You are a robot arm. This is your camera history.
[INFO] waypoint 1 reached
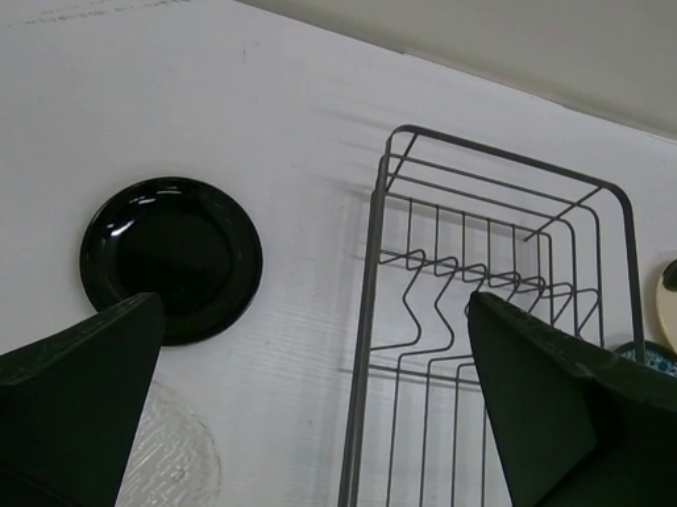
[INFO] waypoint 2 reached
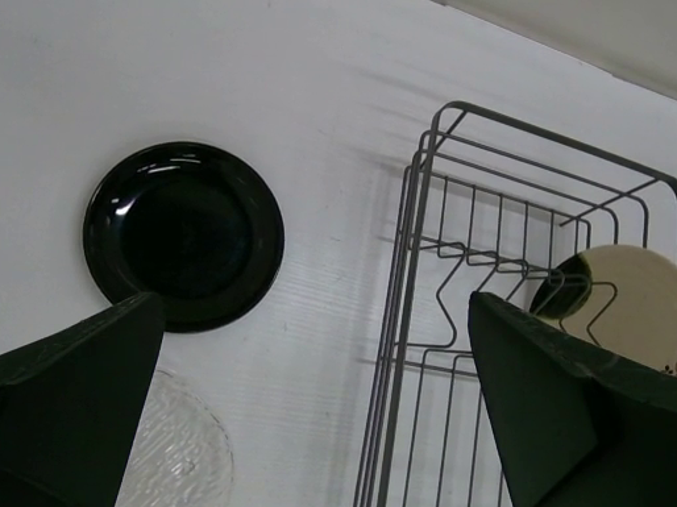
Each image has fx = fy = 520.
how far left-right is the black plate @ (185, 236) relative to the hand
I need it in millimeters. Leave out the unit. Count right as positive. -109
